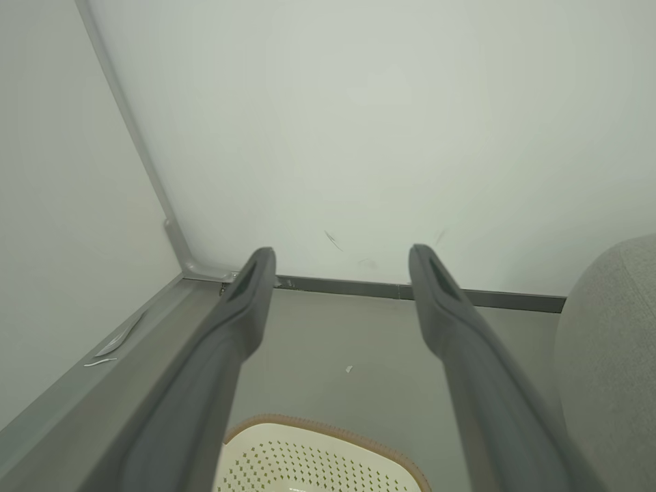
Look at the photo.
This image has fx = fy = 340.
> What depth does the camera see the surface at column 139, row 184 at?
~86.4 cm
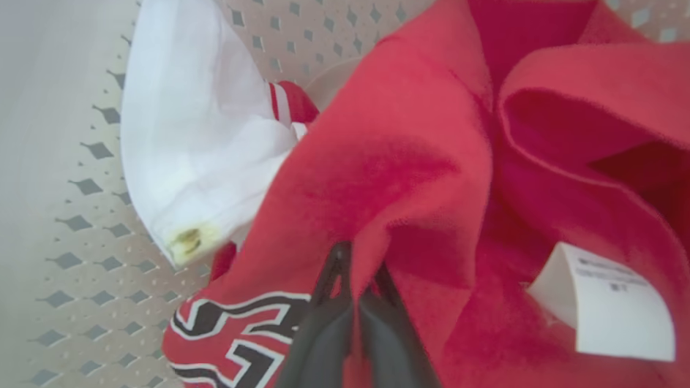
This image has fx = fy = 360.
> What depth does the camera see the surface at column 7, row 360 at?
~11.2 cm
